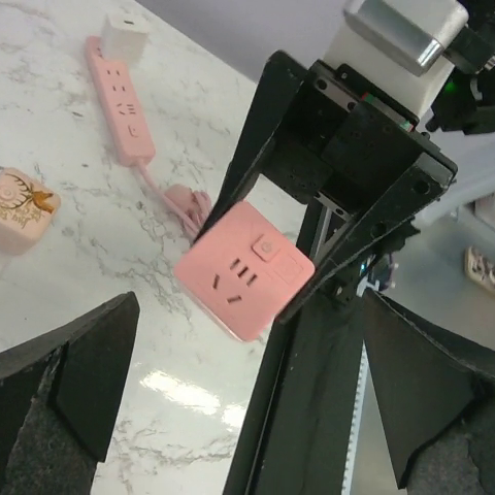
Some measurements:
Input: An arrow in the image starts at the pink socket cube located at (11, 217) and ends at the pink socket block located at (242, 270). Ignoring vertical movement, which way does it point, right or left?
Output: right
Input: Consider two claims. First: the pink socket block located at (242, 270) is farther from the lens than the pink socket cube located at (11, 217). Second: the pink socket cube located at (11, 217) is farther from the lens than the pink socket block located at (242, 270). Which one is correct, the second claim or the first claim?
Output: the second claim
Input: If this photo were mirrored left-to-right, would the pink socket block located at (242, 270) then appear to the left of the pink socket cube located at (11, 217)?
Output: yes
